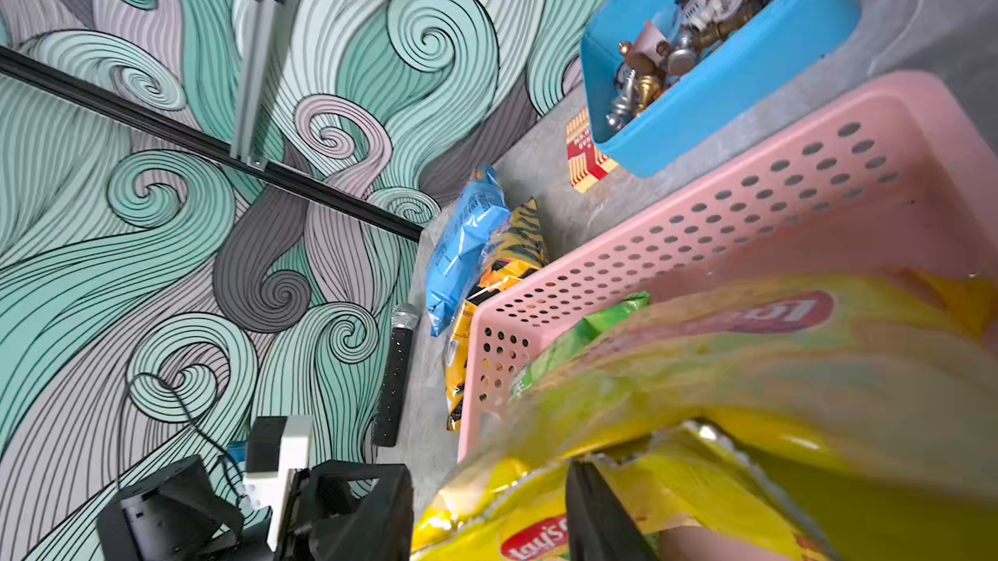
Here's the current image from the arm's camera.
(1) Where does the pink basket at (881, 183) sit, left or right, with respect to the gripper?
Solution: right
(2) Is it an upward or downward move in the gripper's image to point at the pink basket?
Solution: up
(3) In gripper-forward terms, how far away is the pink basket from the tips, in cm? Round it. Number only.
Solution: 14
